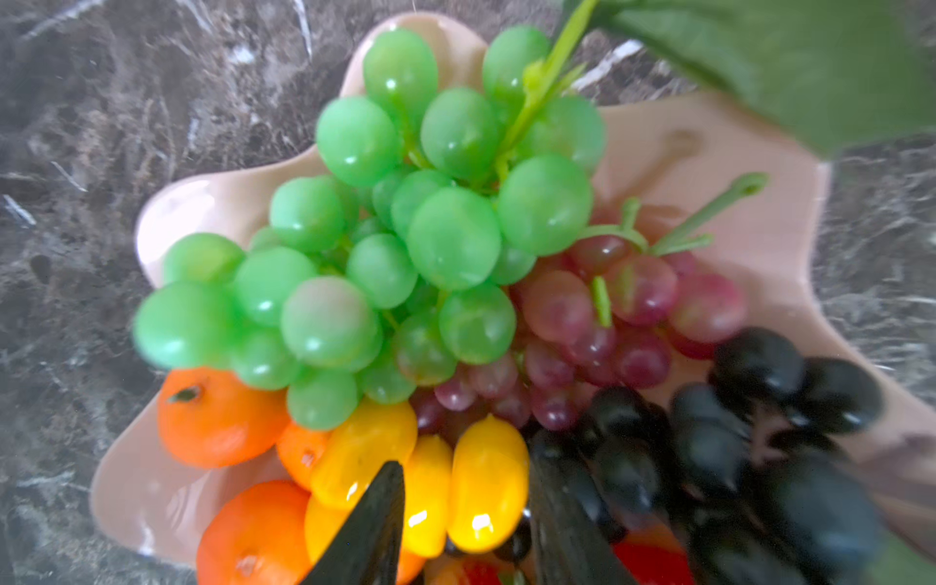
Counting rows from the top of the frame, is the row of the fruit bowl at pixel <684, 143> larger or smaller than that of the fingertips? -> Smaller
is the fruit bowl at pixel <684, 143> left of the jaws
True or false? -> False
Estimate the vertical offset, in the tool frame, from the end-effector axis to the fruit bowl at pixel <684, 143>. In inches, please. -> Up 3.2in
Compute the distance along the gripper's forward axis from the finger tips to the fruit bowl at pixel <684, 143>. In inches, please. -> ~1.2in
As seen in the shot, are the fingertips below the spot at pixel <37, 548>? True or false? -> False
